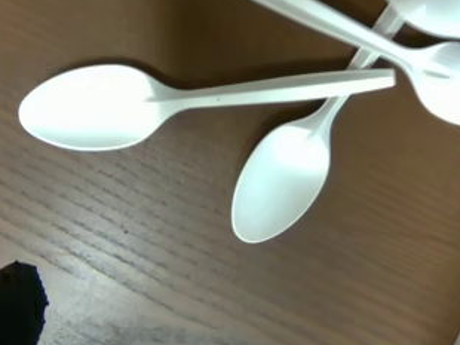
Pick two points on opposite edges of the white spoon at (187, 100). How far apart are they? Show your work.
Physical span ~ 16.8 cm
Edges: (19, 114), (392, 85)
Span in the image = sqrt((392 - 19)**2 + (114 - 85)**2) = 374 px
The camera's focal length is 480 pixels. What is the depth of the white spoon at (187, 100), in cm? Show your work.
Distance = focal length * physical span / span in the image = 480 * 16.8 / 374 = 21.6 cm
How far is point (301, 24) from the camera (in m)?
0.232
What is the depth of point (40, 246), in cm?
22.3
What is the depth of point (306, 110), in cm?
23.4
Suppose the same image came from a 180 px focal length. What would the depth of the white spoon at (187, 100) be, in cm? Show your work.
Distance = focal length * physical span / span in the image = 180 * 16.8 / 374 = 8.1 cm
